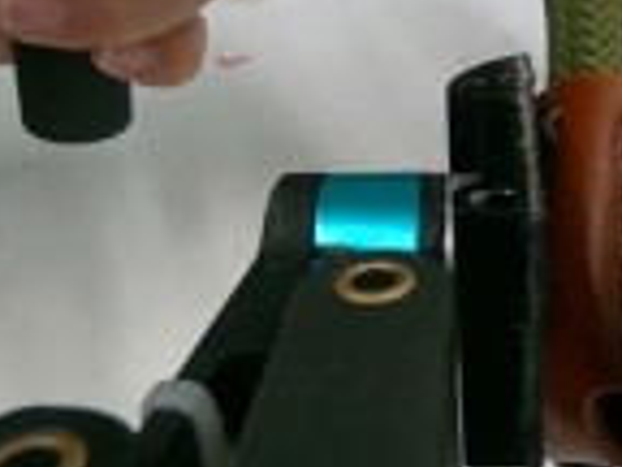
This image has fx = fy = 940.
Operator: Tell me how far into the scene the brown leather sleeve seen at (x=602, y=257) sits, measured from the camera. Round it.
Robot: 10 centimeters
Operator: So how far away from us is point (x=619, y=54) in this picture? Round it.
Robot: 11 centimeters
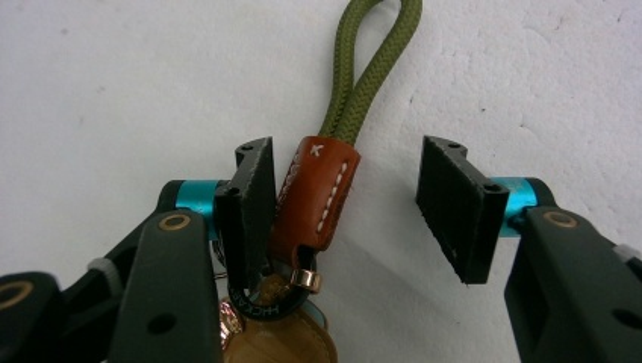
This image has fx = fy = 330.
Operator: Tell me how far into the scene point (x=529, y=238) sits, measured from the camera. Round it.
Robot: 7 centimeters
Operator: So how far away from us is the tan fob seen at (x=280, y=342) in this picture? Round it.
Robot: 10 centimeters
